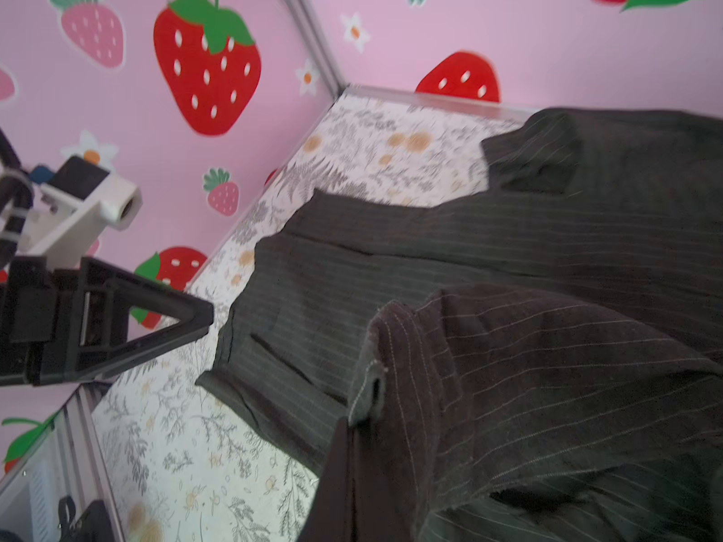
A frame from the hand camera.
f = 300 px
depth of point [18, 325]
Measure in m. I'd estimate 0.153 m.
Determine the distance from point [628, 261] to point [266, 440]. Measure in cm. Straight line: 40.9 cm.
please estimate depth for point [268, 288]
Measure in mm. That's 441 mm.
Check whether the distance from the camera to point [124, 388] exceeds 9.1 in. Yep
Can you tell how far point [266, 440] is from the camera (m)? Approximately 0.349 m.
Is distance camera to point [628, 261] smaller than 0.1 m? Nope
